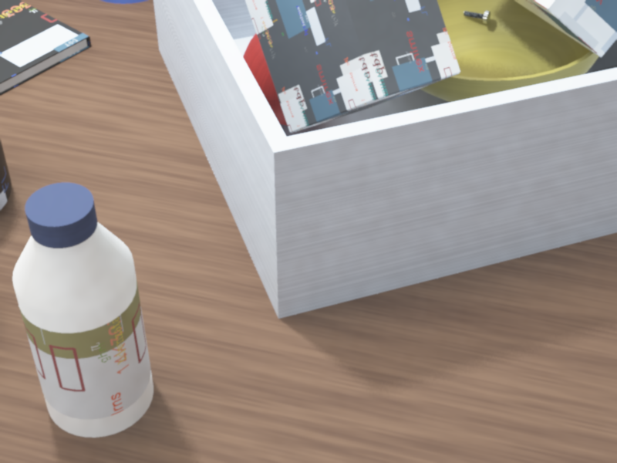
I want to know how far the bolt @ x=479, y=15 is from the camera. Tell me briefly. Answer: Roughly 76.5 cm from the viewpoint.
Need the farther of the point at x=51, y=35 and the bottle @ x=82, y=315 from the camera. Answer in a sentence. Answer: The point at x=51, y=35 is the more distant one.
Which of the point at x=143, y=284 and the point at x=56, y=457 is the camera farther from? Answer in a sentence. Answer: I'd go with the point at x=143, y=284.
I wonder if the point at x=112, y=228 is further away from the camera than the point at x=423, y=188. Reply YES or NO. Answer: YES
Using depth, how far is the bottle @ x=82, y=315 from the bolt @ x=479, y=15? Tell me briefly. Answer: About 43.2 cm, straight-line.
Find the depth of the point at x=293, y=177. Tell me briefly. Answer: About 51.5 cm from the camera.
